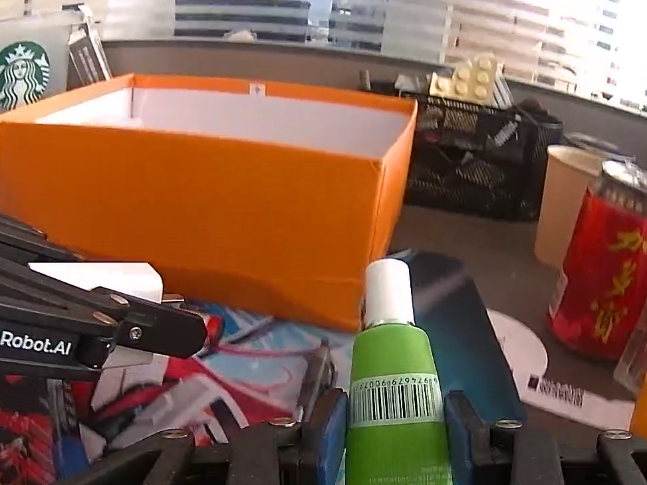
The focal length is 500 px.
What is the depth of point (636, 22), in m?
0.48
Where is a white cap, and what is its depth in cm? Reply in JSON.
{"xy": [389, 302], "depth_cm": 16.2}
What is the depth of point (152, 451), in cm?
8.0
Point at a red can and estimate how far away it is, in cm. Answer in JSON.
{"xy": [626, 228], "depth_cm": 25.6}
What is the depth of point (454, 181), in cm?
48.7
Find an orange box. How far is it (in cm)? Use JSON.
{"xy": [260, 197], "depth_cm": 24.7}
